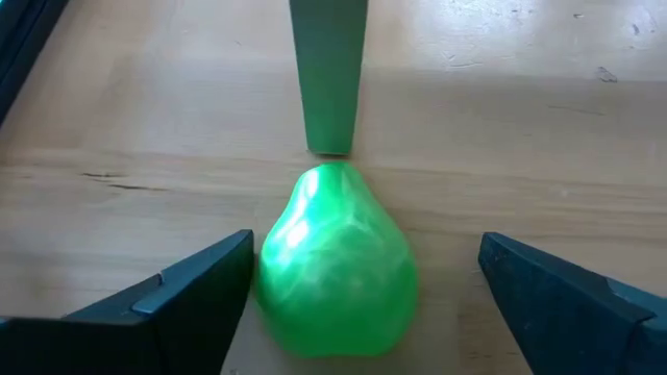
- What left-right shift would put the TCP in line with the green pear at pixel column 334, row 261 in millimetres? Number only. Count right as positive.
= -10
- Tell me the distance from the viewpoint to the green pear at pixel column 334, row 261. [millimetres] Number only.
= 82
